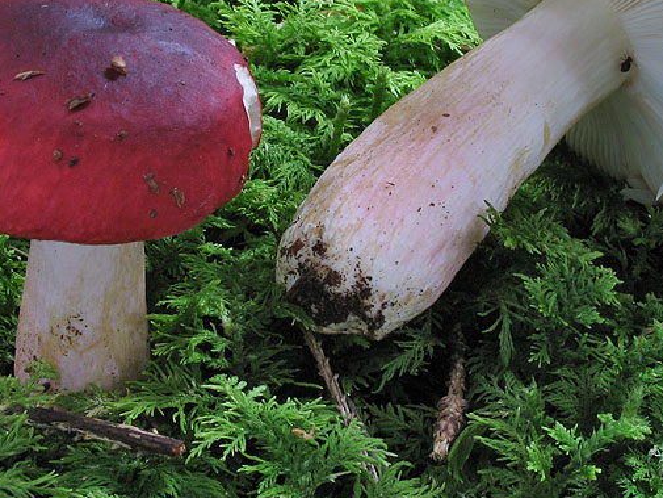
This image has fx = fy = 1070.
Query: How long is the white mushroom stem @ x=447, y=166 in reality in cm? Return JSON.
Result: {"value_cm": 9.0}
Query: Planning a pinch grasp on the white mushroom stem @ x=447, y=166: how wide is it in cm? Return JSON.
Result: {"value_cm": 3.1}
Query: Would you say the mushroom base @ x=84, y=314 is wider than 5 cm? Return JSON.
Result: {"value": false}
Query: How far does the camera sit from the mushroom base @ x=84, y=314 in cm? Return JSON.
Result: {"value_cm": 20.3}
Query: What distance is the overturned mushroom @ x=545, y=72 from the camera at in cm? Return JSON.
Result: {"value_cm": 23.3}
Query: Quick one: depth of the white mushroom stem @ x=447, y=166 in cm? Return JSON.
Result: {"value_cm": 22.0}
